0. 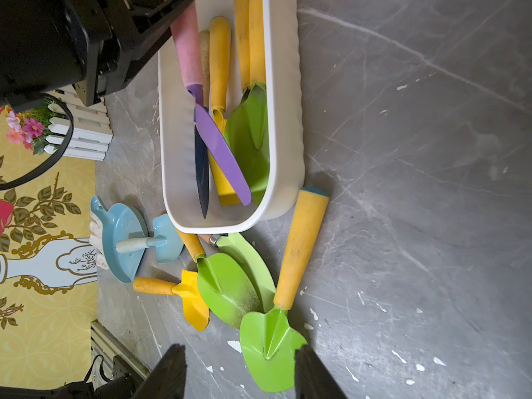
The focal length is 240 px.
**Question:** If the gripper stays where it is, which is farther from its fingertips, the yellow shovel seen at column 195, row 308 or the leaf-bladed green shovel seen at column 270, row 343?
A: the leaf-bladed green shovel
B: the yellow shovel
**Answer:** B

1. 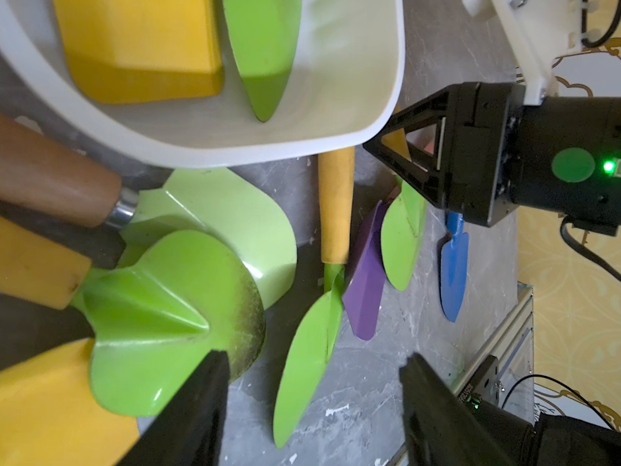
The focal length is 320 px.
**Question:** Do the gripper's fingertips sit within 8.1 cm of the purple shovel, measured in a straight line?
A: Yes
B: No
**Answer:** B

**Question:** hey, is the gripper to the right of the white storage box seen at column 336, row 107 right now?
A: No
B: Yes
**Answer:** A

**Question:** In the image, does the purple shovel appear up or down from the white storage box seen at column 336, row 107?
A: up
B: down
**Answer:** B

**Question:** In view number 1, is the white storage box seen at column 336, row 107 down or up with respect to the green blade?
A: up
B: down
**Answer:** A

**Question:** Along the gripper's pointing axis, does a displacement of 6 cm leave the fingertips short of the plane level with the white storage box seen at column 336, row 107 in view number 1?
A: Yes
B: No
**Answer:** A

